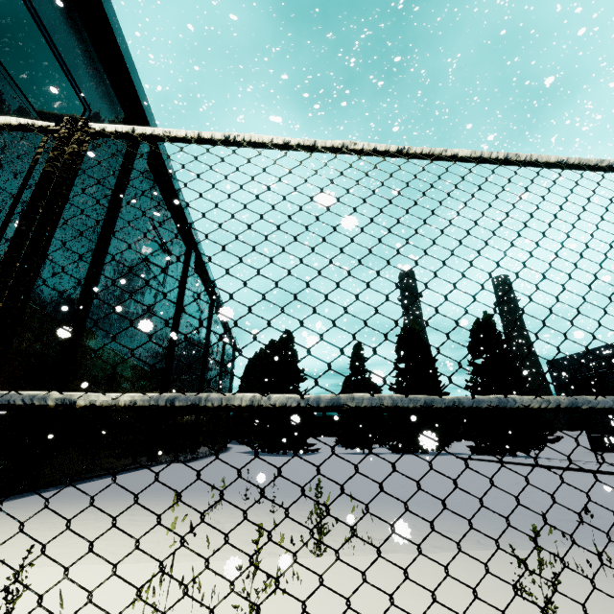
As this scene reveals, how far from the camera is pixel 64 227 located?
34.5 feet

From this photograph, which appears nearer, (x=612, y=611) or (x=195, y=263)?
(x=612, y=611)

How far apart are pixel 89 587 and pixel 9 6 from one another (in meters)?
13.4

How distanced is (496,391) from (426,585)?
95.6 ft

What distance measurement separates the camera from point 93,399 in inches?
49.6

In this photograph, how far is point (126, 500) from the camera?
7559 millimetres

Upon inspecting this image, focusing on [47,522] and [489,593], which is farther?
[47,522]

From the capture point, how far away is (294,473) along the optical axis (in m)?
13.3

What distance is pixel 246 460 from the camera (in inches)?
1012

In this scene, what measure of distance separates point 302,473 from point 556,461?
14.9 meters

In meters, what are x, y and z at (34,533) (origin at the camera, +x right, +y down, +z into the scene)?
(-4.33, 3.60, 4.87)

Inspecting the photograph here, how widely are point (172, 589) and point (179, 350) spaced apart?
73.8ft

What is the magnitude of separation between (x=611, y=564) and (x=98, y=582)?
5.14 meters

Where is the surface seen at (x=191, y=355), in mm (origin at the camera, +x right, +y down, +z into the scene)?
(-10061, 4217, 26719)

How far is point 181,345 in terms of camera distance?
78.5 feet

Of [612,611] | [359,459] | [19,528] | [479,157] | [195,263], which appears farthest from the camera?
[195,263]

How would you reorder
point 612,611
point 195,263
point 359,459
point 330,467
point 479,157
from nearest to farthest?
point 479,157 < point 612,611 < point 330,467 < point 359,459 < point 195,263

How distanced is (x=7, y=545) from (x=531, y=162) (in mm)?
7552

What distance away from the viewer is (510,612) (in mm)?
2330

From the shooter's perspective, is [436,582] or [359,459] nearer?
[436,582]

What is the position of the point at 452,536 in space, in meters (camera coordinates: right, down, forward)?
(2.21, 3.50, 4.67)

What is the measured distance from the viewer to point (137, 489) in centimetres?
912

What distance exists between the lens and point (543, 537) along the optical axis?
460cm
